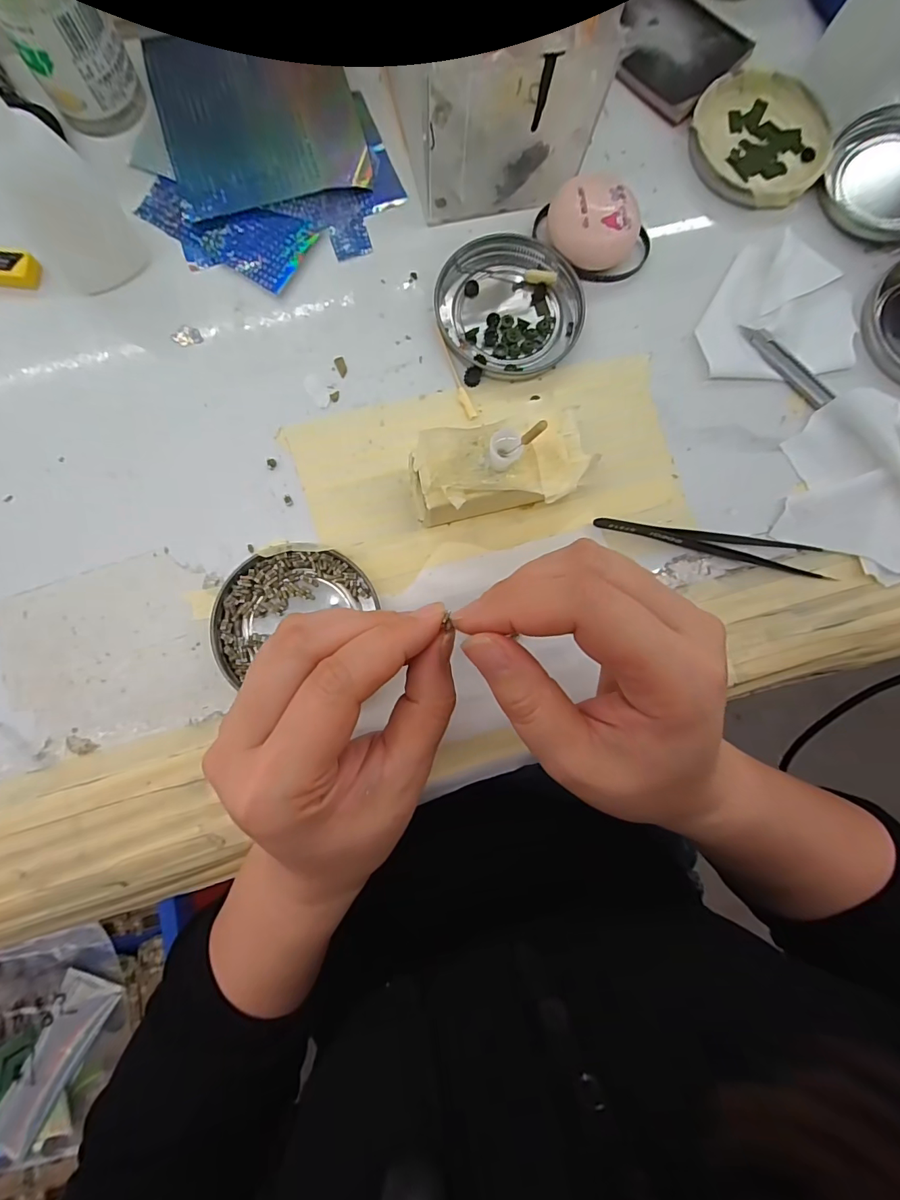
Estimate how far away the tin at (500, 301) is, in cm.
25.6
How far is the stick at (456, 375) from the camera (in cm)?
25.3
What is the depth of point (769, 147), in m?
0.269
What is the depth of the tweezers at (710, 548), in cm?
24.8
